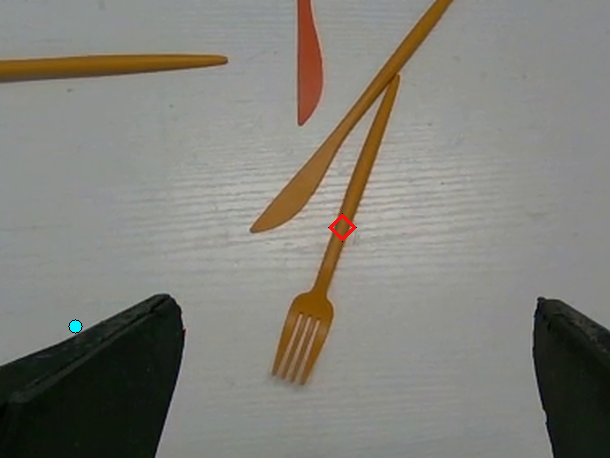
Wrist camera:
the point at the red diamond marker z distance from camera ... 34.1 cm
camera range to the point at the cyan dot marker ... 33.3 cm
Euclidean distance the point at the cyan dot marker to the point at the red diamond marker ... 14.4 cm
